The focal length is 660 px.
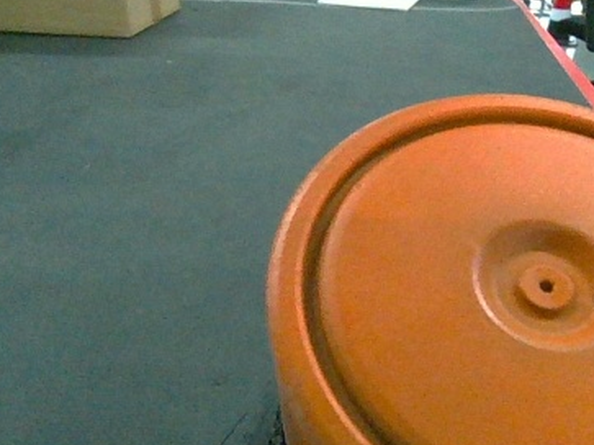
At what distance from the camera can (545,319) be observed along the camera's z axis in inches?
2.35

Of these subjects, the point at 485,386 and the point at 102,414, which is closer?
the point at 485,386

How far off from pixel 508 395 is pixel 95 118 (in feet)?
2.894

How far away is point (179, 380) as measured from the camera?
443 millimetres

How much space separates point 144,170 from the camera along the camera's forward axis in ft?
2.436

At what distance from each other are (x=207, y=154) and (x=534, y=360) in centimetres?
73.6

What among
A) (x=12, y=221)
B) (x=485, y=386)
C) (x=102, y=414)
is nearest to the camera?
(x=485, y=386)

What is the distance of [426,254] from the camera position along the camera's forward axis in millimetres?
62

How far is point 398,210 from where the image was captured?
63 millimetres

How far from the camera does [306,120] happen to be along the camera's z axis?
87.5 centimetres

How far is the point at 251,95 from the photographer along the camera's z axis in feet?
3.142

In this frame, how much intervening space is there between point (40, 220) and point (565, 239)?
64.1 cm

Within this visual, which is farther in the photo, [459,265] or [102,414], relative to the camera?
[102,414]

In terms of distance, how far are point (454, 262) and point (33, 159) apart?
2.556 ft

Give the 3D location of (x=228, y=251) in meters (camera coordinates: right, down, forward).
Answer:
(-0.059, 0.026, 0.587)

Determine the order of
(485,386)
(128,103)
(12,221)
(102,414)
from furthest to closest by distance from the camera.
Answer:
(128,103) → (12,221) → (102,414) → (485,386)

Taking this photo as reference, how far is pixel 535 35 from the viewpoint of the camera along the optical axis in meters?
1.249

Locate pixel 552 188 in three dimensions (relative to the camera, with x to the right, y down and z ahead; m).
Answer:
(0.025, -0.003, 0.063)

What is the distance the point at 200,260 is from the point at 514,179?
0.522 metres

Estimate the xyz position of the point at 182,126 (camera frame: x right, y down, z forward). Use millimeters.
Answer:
(-143, -121, 858)

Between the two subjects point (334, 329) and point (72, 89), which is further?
point (72, 89)

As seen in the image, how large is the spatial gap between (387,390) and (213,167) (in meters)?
0.702

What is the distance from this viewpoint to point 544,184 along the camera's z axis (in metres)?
0.063
